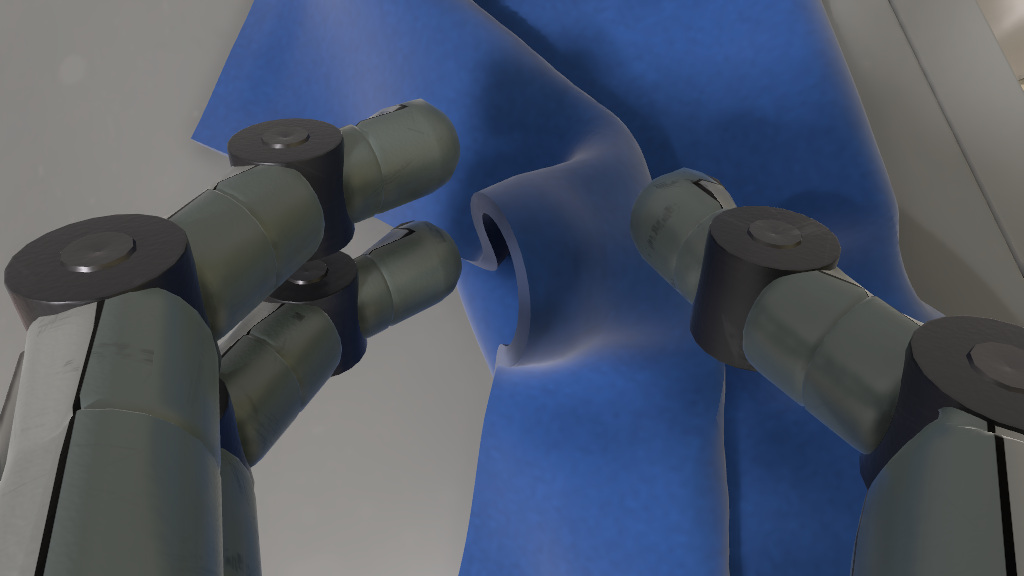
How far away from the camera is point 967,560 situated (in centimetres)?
5.9

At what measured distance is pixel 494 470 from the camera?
0.169 m

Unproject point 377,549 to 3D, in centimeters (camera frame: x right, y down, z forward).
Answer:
(-3.6, 7.0, 19.0)

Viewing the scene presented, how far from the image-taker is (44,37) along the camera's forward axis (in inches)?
9.60

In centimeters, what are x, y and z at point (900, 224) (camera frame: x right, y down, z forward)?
(9.4, -1.5, 17.2)

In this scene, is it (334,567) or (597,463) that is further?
(334,567)

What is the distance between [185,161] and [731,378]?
0.571ft

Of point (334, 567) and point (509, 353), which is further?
point (334, 567)

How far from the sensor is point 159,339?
0.066m

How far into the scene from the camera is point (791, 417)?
0.529ft

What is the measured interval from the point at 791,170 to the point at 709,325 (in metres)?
0.077

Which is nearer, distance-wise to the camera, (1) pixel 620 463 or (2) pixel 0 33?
(1) pixel 620 463

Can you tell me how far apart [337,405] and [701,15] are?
0.463 ft

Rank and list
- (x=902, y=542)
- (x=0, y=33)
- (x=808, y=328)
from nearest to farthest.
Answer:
(x=902, y=542), (x=808, y=328), (x=0, y=33)

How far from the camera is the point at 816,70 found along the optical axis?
0.165 meters

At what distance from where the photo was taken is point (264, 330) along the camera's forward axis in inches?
4.03

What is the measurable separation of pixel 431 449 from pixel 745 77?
12.4 cm

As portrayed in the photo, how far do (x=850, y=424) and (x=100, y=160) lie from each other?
0.233 m

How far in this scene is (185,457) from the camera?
5.8 centimetres

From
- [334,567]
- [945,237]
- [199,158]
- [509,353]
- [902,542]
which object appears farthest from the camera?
[199,158]

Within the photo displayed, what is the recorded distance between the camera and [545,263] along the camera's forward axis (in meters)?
0.129

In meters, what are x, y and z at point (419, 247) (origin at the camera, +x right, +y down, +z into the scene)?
(-0.016, -0.007, 0.125)

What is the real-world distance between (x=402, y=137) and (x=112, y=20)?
0.185 meters
